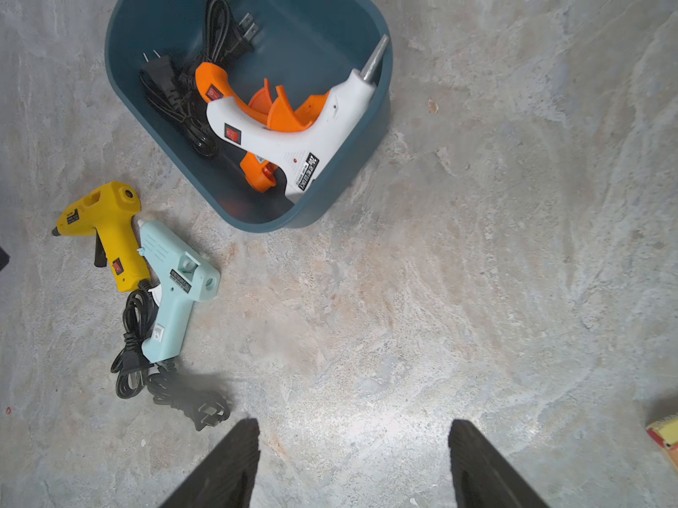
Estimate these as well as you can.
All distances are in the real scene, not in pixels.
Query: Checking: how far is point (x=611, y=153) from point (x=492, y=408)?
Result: About 19.0 centimeters.
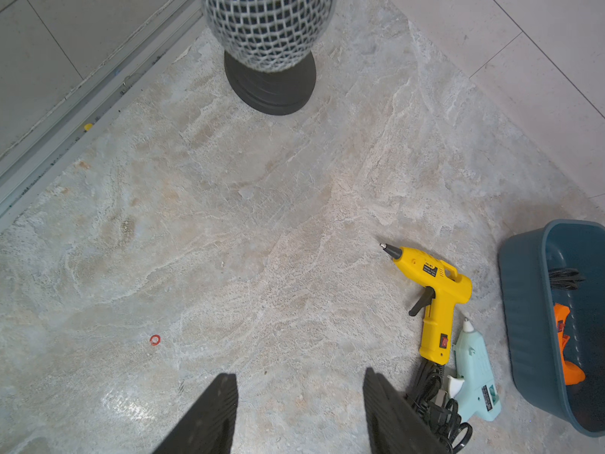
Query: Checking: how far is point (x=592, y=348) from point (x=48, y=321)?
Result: About 68.2 centimeters.
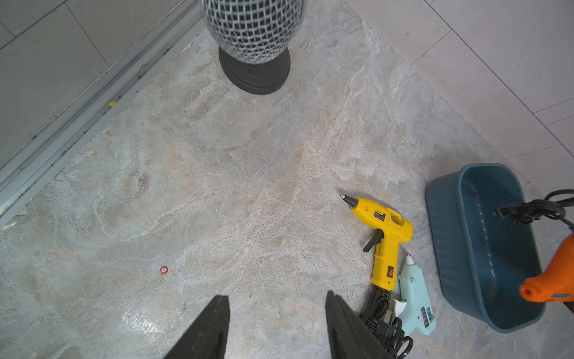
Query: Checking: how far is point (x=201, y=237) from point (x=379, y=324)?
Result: About 27.2 centimeters.
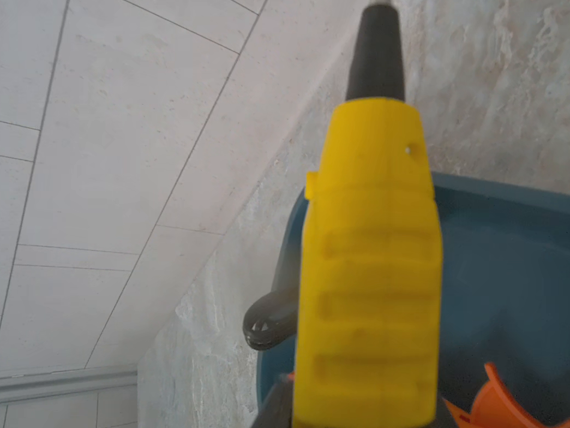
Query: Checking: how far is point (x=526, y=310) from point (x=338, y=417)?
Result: About 14.5 centimeters.
